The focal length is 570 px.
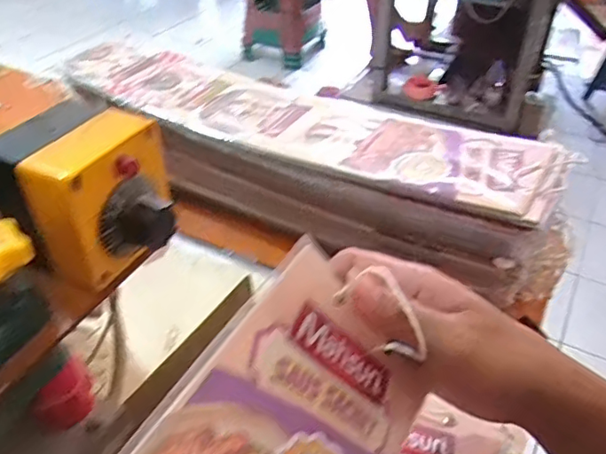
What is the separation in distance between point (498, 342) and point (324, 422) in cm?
10.2

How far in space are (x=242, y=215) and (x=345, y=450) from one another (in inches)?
14.65

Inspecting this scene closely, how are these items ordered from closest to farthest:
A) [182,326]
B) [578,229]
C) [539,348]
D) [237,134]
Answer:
[539,348] → [182,326] → [237,134] → [578,229]

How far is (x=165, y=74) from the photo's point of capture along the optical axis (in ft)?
2.241

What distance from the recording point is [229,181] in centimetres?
63.2

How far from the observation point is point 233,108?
0.641 m

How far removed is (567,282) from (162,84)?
153.3 cm

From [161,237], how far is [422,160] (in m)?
0.284

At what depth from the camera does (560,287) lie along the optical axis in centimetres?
178.5

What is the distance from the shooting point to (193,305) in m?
0.558

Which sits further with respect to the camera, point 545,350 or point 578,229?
point 578,229

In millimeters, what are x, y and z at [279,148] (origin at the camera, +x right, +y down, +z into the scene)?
(-23, -78, 566)

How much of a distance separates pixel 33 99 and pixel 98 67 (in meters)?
0.320

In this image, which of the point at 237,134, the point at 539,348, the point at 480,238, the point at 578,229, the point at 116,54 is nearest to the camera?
the point at 539,348

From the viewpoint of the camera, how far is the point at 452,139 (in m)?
0.552

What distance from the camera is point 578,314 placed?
1.764 metres

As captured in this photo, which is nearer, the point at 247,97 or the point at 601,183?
the point at 247,97

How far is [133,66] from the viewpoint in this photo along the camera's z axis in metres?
0.706

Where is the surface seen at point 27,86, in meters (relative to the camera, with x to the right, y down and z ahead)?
(-0.469, -0.239, 0.967)

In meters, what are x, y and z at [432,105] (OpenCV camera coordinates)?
(0.647, -0.610, 2.840)

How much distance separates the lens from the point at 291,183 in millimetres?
579

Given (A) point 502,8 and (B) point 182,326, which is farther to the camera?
(A) point 502,8

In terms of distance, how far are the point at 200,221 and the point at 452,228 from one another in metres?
0.315
